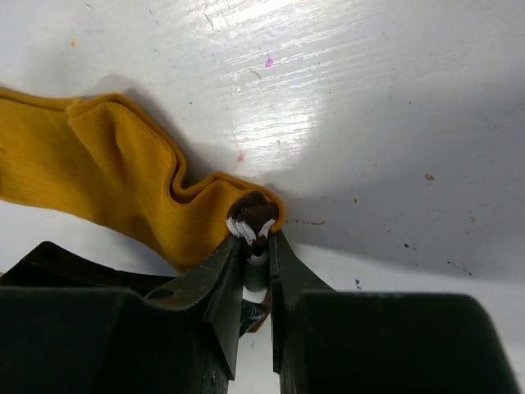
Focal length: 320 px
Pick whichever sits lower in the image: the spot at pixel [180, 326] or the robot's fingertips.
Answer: The spot at pixel [180, 326]
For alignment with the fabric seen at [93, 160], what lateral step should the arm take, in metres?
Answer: Left by 0.090m
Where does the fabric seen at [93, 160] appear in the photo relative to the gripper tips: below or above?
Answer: Above
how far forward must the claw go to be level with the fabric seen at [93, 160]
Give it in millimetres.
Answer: 44mm
